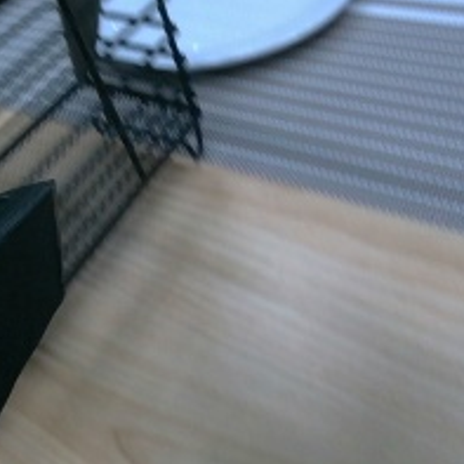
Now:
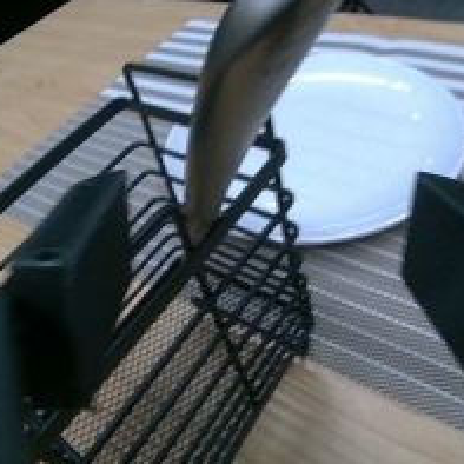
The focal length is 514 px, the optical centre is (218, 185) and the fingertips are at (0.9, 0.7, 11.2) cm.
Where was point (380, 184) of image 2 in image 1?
[271, 21]
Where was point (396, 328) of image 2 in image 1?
[283, 129]
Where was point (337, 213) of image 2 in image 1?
[230, 45]
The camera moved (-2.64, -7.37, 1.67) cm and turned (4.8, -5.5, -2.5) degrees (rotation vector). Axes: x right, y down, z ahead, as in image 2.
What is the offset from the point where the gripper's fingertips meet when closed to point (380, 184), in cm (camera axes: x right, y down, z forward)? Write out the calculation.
In image 1: (271, 21)
Lens distortion: small
With the camera's turn undone = (271, 21) rotated by (-4.8, 5.5, 2.5) degrees = (326, 69)
Disparity in y = 69 - 184 = -115 px
Pixels from centre = 69 - 185 = -116 px
Depth = (focal length * move down - pixels from centre * move ahead) / disparity = (514 * (-7.37) - (-116) * 1.67) / (-115) = (-3788.18 - (-193.72)) / (-115) = -3594.46 / (-115) = 31.3 cm
Right of the camera = (x - centre x) * depth / focal length = (380 - 218) * 31.3 / 514 = 9.9 cm
Down from the camera = (y - centre y) * depth / focal length = (184 - 185) * 31.3 / 514 = -0.1 cm
From the fingertips = (right, down, depth) - fingertips = (9.9, -0.1, 31.3) - (0.9, 0.7, 11.2) = (9.0, -0.8, 20.1) cm
Would the fingertips close on that exact spot? no
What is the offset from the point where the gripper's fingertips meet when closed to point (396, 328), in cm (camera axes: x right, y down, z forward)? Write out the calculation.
In image 1: (283, 129)
Lens distortion: small
With the camera's turn undone = (283, 129) rotated by (-4.8, 5.5, 2.5) degrees = (335, 176)
Disparity in y = 176 - 328 = -152 px
Pixels from centre = 176 - 185 = -9 px
Depth = (focal length * move down - pixels from centre * move ahead) / disparity = (514 * (-7.37) - (-9) * 1.67) / (-152) = (-3788.18 - (-15.03)) / (-152) = -3773.15 / (-152) = 24.8 cm
Right of the camera = (x - centre x) * depth / focal length = (396 - 218) * 24.8 / 514 = 8.6 cm
Down from the camera = (y - centre y) * depth / focal length = (328 - 185) * 24.8 / 514 = 6.9 cm
From the fingertips = (right, down, depth) - fingertips = (8.6, 6.9, 24.8) - (0.9, 0.7, 11.2) = (7.7, 6.2, 13.6) cm
Would the fingertips close on that exact spot? no
